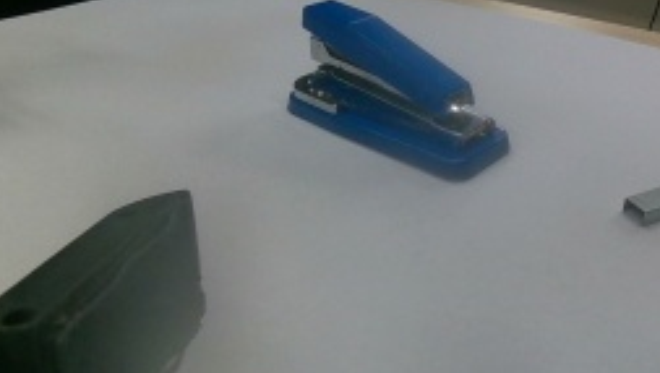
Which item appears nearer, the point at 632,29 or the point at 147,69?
the point at 147,69

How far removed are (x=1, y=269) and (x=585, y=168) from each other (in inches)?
10.34

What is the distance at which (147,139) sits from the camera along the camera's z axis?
33.3 centimetres

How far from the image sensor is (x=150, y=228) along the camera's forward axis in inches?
2.88

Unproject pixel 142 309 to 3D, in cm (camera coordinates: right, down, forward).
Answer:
(-2.2, 1.4, 7.1)

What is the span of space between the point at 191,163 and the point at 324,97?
0.264ft

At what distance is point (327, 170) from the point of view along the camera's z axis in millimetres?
289

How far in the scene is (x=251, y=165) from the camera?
11.82 inches

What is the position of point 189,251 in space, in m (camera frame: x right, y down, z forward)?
(-0.019, 0.009, 0.083)

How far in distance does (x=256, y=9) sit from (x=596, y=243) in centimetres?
40.6

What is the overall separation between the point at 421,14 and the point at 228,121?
0.775ft

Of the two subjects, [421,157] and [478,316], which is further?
[421,157]

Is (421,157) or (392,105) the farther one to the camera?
(392,105)

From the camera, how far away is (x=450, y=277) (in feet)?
0.710

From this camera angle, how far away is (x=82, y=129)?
34.9 cm

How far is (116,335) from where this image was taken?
0.065 metres

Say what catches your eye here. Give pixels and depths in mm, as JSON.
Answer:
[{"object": "staples", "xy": [653, 204], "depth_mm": 231}, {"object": "stapler", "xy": [395, 89], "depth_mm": 300}]

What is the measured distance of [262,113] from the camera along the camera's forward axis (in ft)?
1.150
